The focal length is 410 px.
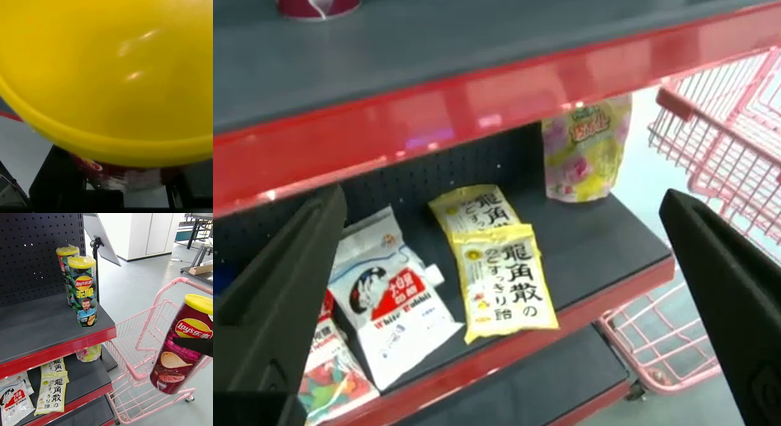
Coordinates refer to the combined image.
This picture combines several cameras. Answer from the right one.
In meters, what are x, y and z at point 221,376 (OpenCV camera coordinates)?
(-0.045, 0.027, 0.063)

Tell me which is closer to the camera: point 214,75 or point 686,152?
point 214,75

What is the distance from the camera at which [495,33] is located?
27.7cm

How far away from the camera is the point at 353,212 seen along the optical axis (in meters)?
0.652

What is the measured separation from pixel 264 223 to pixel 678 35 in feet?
1.865

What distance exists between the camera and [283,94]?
0.733 feet

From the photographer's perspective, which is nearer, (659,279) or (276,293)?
(276,293)

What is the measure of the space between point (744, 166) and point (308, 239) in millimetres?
580

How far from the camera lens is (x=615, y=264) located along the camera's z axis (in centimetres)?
66.0

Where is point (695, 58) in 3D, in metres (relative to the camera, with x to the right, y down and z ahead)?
(0.159, -0.124, 0.335)

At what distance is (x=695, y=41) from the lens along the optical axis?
0.329 m

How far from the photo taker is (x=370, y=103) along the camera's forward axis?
23.2 centimetres

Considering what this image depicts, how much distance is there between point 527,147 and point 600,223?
0.190m

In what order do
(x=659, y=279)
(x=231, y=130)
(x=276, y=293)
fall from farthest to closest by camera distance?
(x=659, y=279), (x=231, y=130), (x=276, y=293)

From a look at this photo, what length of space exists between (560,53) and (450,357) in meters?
0.408

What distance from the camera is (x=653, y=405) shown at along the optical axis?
3.304ft

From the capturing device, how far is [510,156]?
75.0 cm
